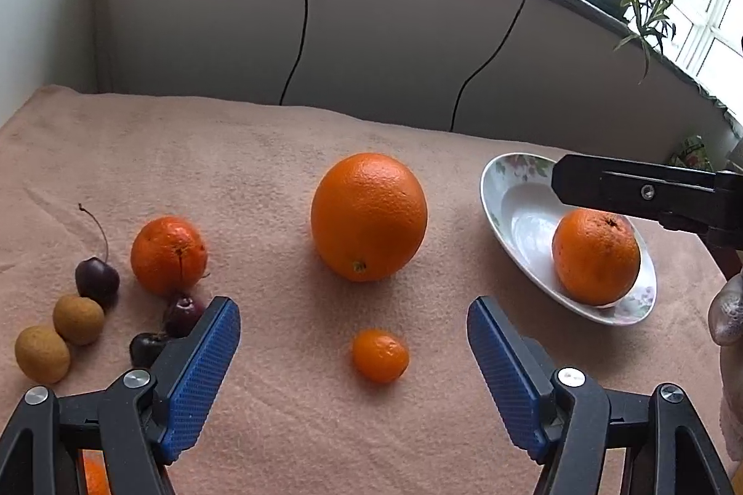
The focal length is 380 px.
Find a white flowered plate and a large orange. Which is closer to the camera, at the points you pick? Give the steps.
White flowered plate: at (523, 210), depth ≈ 29.3 cm
Large orange: at (369, 202), depth ≈ 18.5 cm
Depths: 18.5 < 29.3
Closer to the camera: large orange
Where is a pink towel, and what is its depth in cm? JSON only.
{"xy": [318, 480], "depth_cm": 12.6}
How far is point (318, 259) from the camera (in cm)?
21.7
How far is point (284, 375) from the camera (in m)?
0.162
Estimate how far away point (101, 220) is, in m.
0.194
